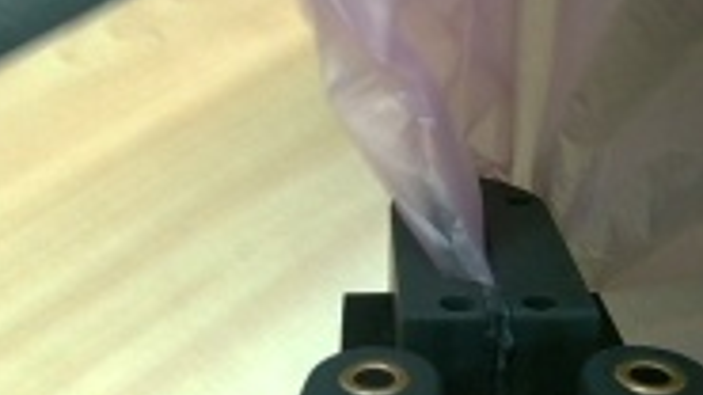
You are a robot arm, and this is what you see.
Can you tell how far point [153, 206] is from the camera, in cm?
roughly 25.9 centimeters
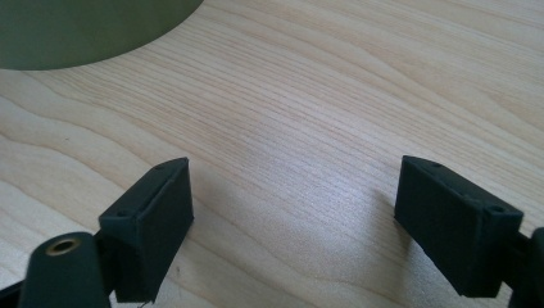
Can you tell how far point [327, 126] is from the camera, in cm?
roughly 12.3 centimeters
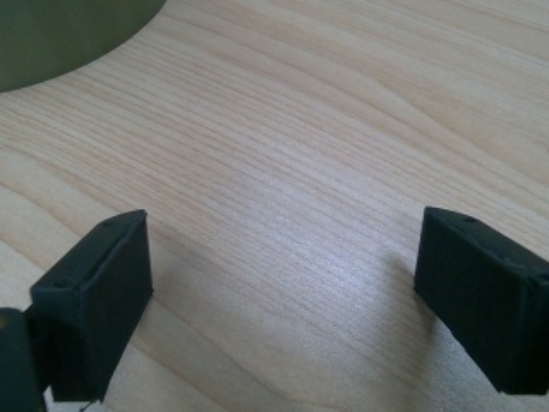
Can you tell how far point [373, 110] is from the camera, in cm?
roughly 13.8 centimeters
